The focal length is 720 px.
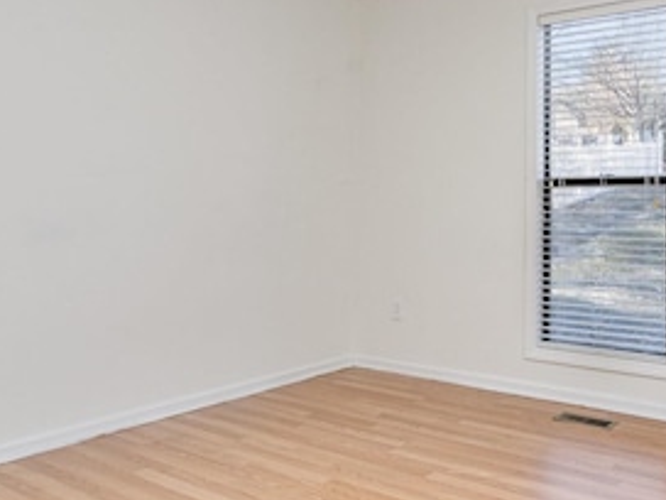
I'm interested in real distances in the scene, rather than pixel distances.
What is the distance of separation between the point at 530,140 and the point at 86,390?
101 inches

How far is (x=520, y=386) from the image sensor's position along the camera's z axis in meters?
4.04

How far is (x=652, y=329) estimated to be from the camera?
11.5 feet

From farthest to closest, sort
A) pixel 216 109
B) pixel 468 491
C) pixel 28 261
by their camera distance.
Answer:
pixel 216 109 → pixel 28 261 → pixel 468 491

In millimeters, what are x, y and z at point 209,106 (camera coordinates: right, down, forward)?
(-645, -796, 4029)

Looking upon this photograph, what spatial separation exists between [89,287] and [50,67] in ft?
3.36

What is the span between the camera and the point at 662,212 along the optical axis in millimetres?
3429

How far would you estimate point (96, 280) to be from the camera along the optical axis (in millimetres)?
3656

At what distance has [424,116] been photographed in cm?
446

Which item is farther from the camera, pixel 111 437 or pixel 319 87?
pixel 319 87

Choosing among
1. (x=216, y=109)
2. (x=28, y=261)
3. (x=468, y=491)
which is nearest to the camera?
(x=468, y=491)

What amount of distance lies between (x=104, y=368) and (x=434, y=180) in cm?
209

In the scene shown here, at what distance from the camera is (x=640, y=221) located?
11.6 feet

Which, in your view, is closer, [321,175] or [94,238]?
[94,238]

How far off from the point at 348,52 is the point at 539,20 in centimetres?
140

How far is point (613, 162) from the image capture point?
3.61 metres

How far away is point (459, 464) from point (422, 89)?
2379 mm

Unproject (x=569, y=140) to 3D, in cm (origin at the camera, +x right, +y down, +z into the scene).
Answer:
(132, -61, 380)

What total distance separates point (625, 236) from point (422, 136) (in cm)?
147

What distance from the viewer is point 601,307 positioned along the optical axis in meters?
3.72

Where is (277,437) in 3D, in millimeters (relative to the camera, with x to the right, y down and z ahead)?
(-222, 853, 3517)

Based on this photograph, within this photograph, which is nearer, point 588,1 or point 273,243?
point 588,1

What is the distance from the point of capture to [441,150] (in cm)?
438
